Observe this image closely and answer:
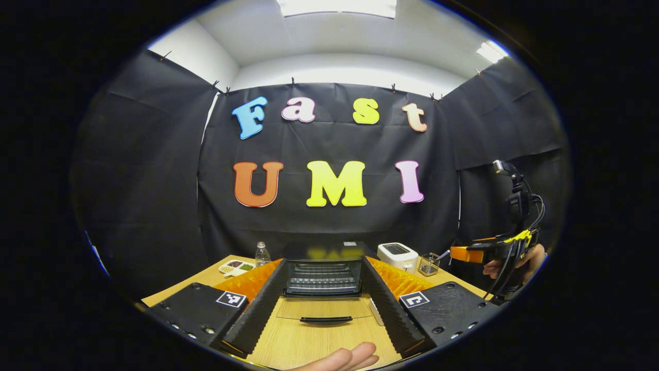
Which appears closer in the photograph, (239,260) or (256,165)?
(239,260)

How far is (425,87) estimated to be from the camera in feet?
3.647

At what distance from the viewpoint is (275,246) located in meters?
0.832

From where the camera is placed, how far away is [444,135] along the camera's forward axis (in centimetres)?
88.6

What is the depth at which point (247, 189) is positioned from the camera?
869 mm

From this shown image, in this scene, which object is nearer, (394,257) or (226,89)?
(394,257)

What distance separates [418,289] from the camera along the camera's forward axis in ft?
0.241

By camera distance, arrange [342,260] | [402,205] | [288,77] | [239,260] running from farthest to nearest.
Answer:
[288,77], [402,205], [239,260], [342,260]

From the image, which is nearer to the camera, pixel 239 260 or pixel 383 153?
pixel 239 260

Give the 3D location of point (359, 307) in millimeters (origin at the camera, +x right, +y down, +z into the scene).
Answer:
(100, 424, 385)

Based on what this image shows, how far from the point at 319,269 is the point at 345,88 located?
4.369 ft

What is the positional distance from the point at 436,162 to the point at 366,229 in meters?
0.668

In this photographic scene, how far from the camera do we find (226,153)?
2.837ft

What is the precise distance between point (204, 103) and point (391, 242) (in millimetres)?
1573

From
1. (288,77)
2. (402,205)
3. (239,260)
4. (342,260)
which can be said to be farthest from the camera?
(288,77)

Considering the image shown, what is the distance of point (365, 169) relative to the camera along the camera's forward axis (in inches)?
37.21

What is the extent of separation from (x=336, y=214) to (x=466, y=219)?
0.820m

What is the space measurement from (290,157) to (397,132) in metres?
0.710

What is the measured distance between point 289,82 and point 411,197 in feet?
4.242

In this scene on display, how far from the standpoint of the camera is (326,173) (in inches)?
36.64

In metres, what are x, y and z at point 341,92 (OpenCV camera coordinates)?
(0.104, -0.818, 1.021)

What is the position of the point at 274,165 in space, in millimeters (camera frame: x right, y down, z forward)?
(-310, -158, 910)

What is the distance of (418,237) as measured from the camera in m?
0.832
